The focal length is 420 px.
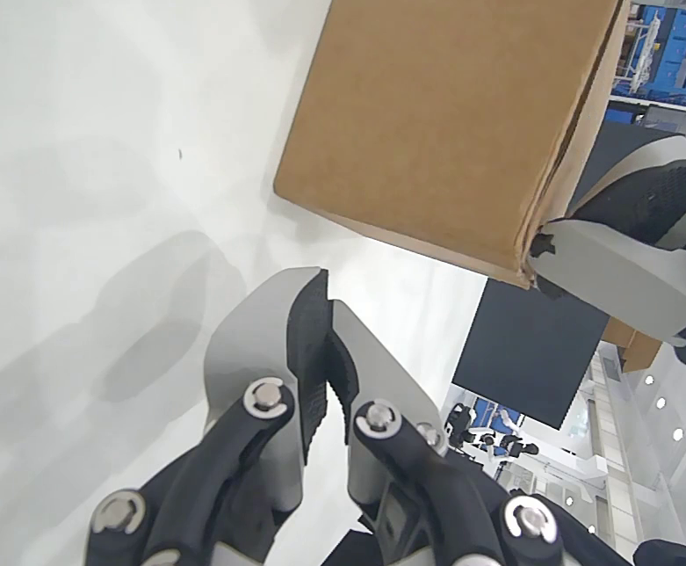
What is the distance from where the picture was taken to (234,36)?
4.34 inches

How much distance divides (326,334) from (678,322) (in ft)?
0.321

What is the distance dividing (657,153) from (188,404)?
0.166 meters

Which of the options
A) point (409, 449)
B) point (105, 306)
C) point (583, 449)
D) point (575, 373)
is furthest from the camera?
point (583, 449)

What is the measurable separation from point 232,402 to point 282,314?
0.021 meters

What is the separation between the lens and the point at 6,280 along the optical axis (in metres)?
0.077

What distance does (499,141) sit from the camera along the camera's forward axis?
10.9 centimetres

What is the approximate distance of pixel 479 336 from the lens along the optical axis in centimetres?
114.5

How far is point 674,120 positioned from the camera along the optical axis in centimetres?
589.6

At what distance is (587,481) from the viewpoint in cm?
543.1

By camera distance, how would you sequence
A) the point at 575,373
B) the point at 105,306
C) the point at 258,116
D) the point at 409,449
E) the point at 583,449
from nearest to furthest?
1. the point at 409,449
2. the point at 105,306
3. the point at 258,116
4. the point at 575,373
5. the point at 583,449

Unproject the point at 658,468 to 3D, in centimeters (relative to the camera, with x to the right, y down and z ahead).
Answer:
(437.0, 255.9, 563.6)

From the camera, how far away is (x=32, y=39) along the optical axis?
0.233 ft

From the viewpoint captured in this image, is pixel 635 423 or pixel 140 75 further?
pixel 635 423

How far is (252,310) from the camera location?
0.086 metres

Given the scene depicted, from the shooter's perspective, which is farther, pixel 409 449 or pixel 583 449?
pixel 583 449

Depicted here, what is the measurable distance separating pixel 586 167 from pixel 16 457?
1.151m

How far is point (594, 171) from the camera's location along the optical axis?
990mm

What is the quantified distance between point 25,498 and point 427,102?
0.472 ft

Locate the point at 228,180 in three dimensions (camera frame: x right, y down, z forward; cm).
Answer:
(-3.3, -3.0, 12.2)

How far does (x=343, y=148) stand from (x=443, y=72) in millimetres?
33

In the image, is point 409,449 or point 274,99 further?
point 274,99

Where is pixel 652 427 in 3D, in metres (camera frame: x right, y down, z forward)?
(4.431, 2.059, 5.903)
